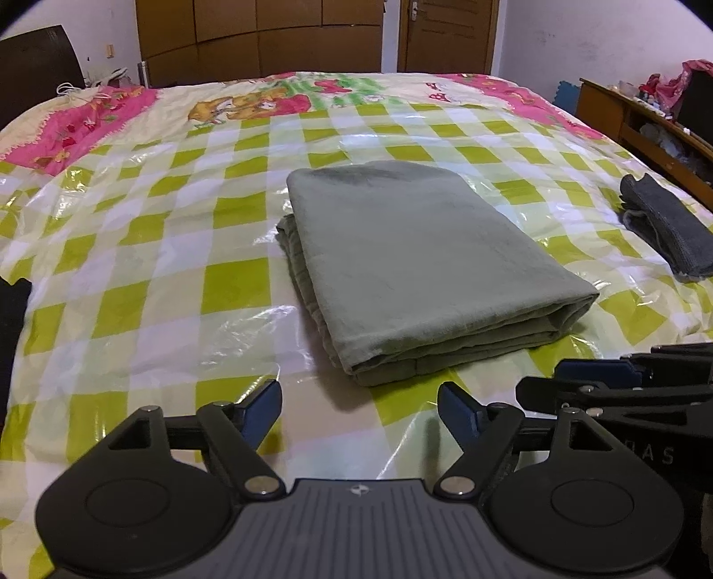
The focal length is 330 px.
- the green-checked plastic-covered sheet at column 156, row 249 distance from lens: 27 centimeters.
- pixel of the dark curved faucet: Dark curved faucet not found.
